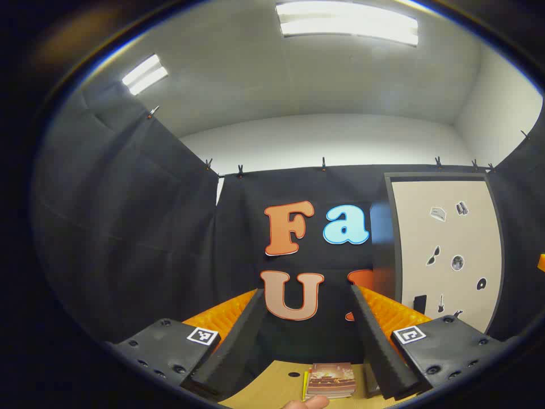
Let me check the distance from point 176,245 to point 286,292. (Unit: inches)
22.9

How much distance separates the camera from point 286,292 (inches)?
30.3

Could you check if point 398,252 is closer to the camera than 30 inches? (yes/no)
Yes.

